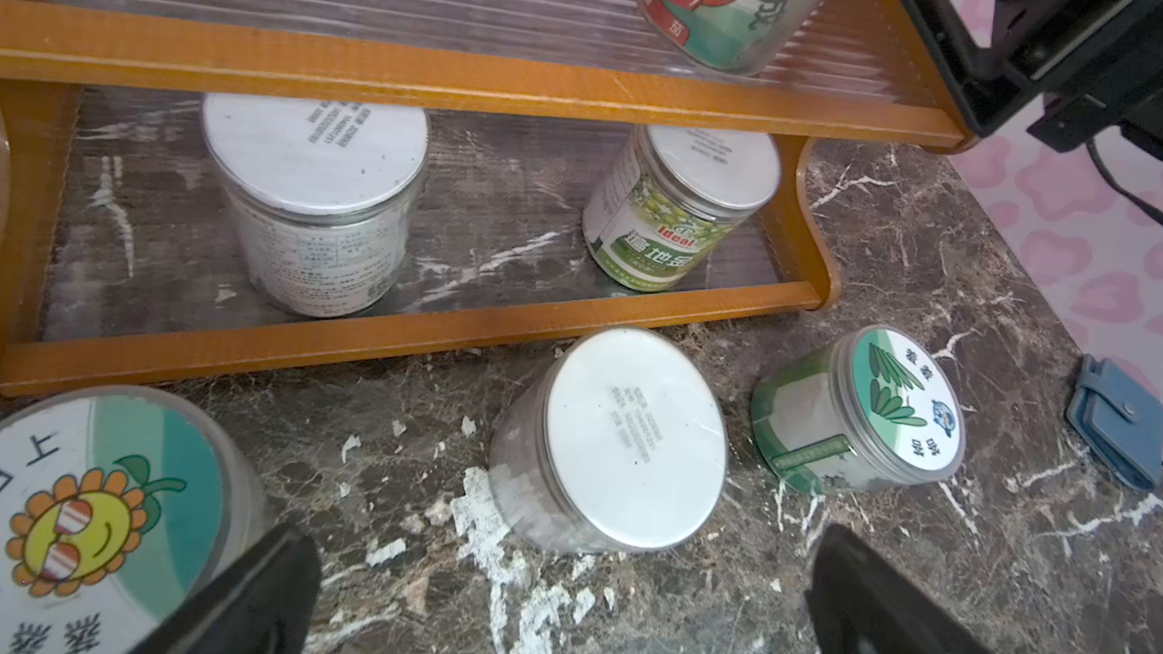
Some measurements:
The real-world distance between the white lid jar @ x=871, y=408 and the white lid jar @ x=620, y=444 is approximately 16.4 centimeters.
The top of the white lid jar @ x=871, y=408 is 8.5 centimeters above the table.
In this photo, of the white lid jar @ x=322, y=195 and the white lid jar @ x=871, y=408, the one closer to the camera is the white lid jar @ x=322, y=195.
